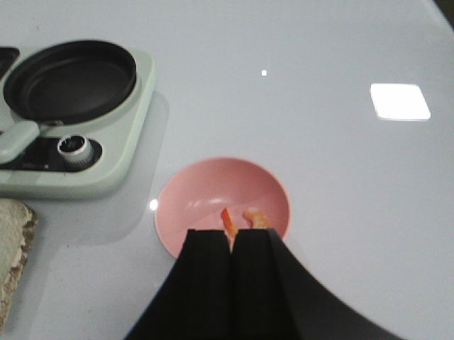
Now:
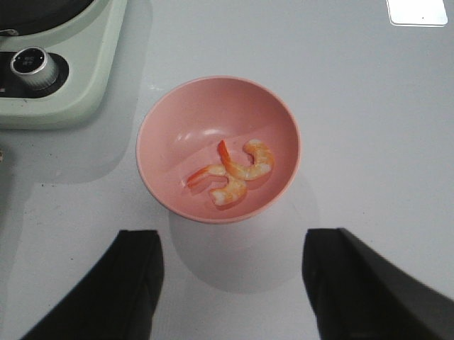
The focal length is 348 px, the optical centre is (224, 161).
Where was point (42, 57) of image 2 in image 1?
[83, 142]
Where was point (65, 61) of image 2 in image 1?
[99, 145]
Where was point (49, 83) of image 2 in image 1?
[86, 161]
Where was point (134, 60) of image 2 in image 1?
[152, 144]
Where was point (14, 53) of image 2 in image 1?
[59, 138]
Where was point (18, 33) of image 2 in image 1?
[63, 123]
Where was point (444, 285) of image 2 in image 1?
out of view
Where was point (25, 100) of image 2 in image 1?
[65, 174]
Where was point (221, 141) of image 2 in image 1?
[224, 208]
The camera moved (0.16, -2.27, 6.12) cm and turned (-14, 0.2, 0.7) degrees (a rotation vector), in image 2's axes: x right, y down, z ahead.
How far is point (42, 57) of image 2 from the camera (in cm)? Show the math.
Match in image 1: (83, 142)
Lens distortion: small
Without the rotation = (83, 142) rotated by (14, -0.2, -0.7) degrees = (75, 56)
Shift in x = 75 - 42 = 33 px
Pixels from centre = 75 - 224 = -149 px
Depth = (focal length · move right - pixels from centre · move ahead) / shift = (348 · 0.16 - (-149) · 6.12) / 33 = (55.68 - (-911.88)) / 33 = 967.56 / 33 = 29.3 cm
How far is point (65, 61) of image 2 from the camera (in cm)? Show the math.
Match in image 1: (99, 145)
Lens distortion: small
Without the rotation = (99, 145) rotated by (14, -0.2, -0.7) degrees = (92, 59)
Shift in x = 92 - 65 = 27 px
Pixels from centre = 92 - 224 = -132 px
Depth = (focal length · move right - pixels from centre · move ahead) / shift = (348 · 0.16 - (-132) · 6.12) / 27 = (55.68 - (-807.84)) / 27 = 863.52 / 27 = 32.0 cm
